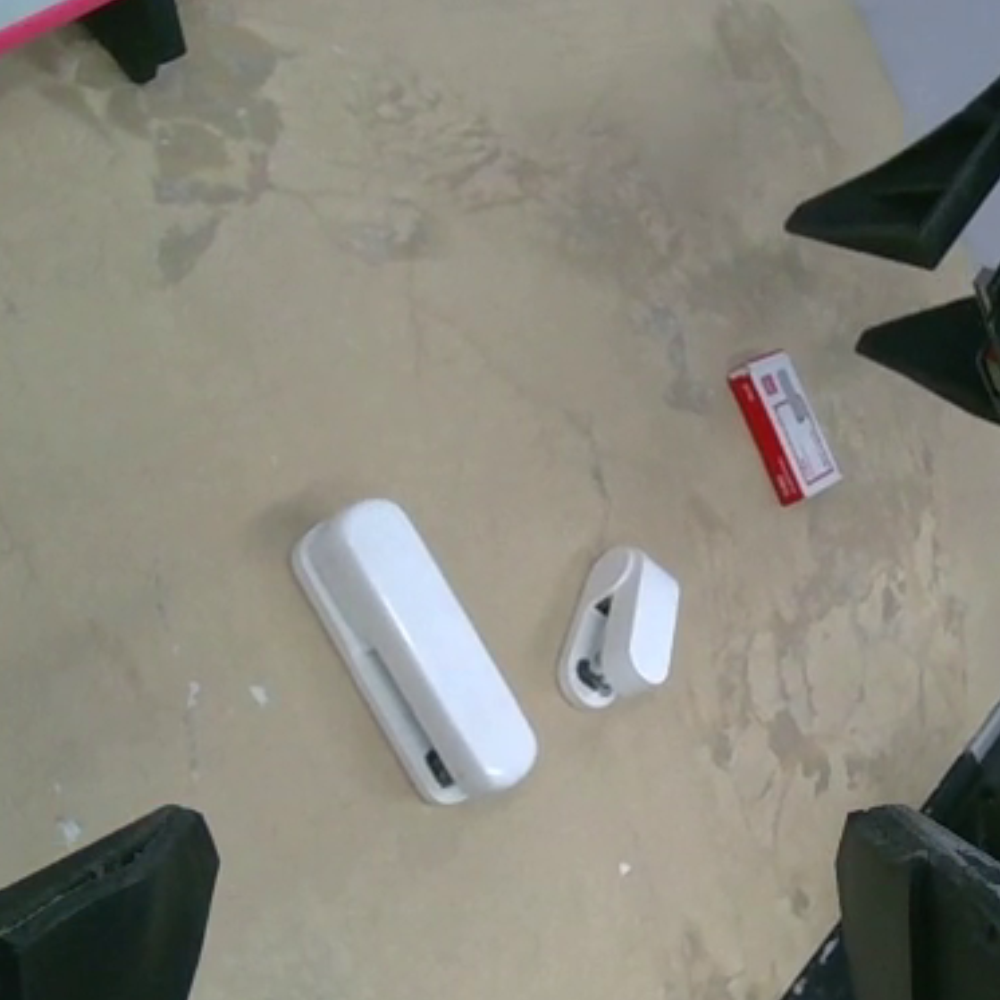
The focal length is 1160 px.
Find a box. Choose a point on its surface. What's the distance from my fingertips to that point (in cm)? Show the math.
Where the fingertips would meet: at (538, 833), depth: about 14.8 cm
Box: at (768, 387), depth: about 57.1 cm
Ahead = object depth - fingertip depth = 57.1 - 14.8 = 42.3 cm
Right of the fingertips: about 9.2 cm
Down from the fingertips: about -14.9 cm
Distance = sqrt(ahead^2 + right^2 + down^2) = sqrt(42.3^2 + 9.2^2 + (-14.9)^2) = 45.8 cm
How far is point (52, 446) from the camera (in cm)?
34.0
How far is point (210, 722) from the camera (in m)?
0.355
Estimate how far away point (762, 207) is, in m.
0.628
